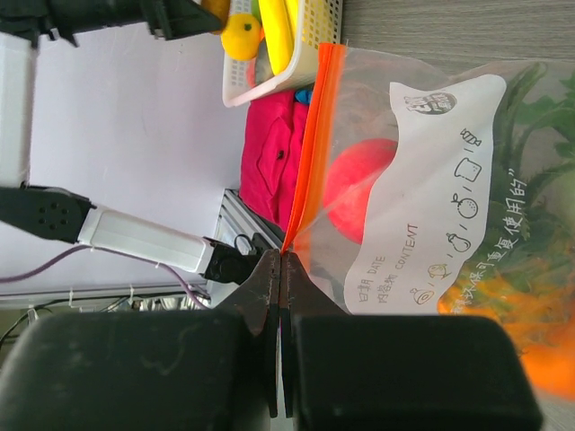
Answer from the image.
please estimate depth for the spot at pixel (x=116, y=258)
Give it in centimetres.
about 85.3 centimetres
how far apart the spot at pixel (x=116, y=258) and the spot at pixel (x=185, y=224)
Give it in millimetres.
about 183 millimetres
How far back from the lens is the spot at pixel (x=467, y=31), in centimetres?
about 37.4 centimetres
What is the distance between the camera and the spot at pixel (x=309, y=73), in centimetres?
about 52.1 centimetres
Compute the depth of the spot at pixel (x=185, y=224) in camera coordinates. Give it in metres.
about 0.899 metres
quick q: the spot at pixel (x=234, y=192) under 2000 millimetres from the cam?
yes
